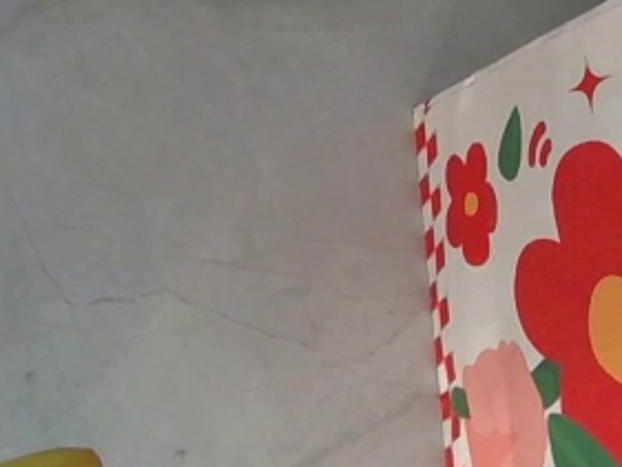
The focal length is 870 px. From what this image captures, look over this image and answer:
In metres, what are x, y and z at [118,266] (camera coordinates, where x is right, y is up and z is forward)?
(-0.070, -0.012, 0.333)

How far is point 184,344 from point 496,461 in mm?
125

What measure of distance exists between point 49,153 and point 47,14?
5.3cm

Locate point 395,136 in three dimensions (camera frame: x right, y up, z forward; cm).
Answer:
(3.7, 4.2, 37.5)

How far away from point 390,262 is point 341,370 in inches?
1.93

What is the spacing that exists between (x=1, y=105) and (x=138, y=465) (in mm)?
139

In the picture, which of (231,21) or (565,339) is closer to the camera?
(565,339)

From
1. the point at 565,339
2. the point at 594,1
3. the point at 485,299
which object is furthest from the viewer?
the point at 594,1

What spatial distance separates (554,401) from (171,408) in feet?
0.461

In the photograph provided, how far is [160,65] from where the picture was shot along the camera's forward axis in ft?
1.132

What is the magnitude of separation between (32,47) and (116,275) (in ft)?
0.295

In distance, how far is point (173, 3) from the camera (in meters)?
0.349

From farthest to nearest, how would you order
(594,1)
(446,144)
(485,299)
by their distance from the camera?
(594,1)
(446,144)
(485,299)

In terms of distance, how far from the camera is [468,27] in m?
0.392

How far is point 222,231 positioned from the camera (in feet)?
1.139

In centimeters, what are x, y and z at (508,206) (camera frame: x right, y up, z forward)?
(7.0, 0.9, 30.3)

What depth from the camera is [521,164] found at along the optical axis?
0.293 m

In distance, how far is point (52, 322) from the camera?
0.325 meters

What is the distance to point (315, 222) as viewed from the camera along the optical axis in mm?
359

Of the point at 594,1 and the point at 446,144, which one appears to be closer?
the point at 446,144

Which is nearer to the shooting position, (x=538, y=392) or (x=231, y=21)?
(x=538, y=392)

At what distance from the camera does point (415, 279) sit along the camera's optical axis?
0.372 metres

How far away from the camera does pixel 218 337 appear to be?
343 millimetres
